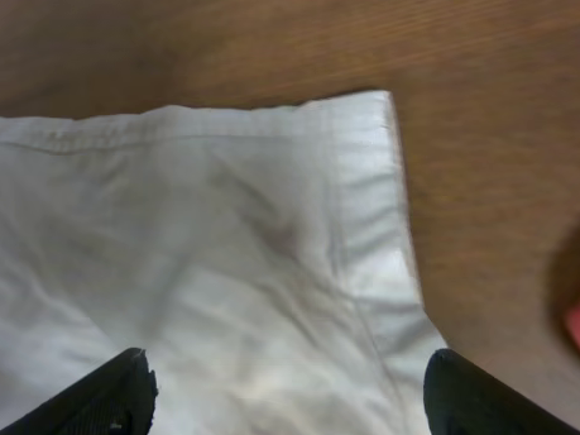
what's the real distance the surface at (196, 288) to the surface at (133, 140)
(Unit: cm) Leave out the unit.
9.1
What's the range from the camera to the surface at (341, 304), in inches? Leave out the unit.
7.3
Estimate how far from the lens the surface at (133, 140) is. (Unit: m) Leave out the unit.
0.229
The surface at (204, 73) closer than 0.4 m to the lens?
yes
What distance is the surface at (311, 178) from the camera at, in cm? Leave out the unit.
19.8
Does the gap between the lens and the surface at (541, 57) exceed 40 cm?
no
